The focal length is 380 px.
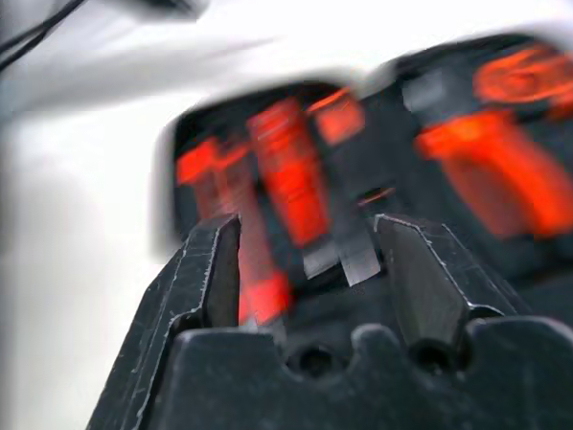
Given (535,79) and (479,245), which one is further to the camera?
(535,79)

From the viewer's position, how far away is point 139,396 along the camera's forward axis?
62 millimetres

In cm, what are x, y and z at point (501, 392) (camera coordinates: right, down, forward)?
(2.9, 2.4, 5.1)

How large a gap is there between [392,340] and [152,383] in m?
0.04

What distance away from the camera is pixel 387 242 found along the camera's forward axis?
0.334 ft

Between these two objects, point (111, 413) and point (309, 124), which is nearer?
point (111, 413)

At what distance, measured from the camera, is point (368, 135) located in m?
0.23

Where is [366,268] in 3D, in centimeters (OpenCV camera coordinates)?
(4.1, 2.7, 19.2)

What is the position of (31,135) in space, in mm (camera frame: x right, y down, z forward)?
(-195, -61, 286)

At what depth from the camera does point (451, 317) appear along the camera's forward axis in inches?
2.65

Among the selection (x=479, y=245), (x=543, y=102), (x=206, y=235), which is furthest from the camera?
(x=543, y=102)

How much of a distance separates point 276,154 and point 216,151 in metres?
0.04

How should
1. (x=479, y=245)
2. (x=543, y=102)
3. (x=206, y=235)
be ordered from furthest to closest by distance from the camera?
(x=543, y=102)
(x=479, y=245)
(x=206, y=235)

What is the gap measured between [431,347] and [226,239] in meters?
0.05

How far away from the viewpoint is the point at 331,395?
2.09 inches

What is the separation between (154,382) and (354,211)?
0.526 feet

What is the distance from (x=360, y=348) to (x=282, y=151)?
0.603 ft

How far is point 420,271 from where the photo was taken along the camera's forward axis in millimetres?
79

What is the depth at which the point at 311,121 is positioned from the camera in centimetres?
24.4

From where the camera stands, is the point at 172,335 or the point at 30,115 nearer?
the point at 172,335

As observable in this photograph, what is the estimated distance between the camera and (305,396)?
0.05 m

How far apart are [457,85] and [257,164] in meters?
0.14

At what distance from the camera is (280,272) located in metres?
0.20
